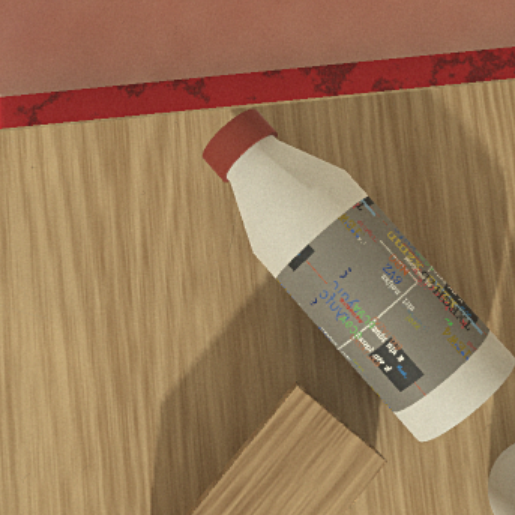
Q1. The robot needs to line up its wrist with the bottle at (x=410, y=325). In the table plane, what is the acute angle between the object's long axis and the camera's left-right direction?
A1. 49°

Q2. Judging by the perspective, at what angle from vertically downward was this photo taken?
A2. 8°

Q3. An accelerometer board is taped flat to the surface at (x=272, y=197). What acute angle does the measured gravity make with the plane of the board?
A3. 60°

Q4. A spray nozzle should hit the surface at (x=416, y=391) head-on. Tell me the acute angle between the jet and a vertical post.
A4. 36°

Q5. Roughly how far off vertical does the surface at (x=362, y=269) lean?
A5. 90°

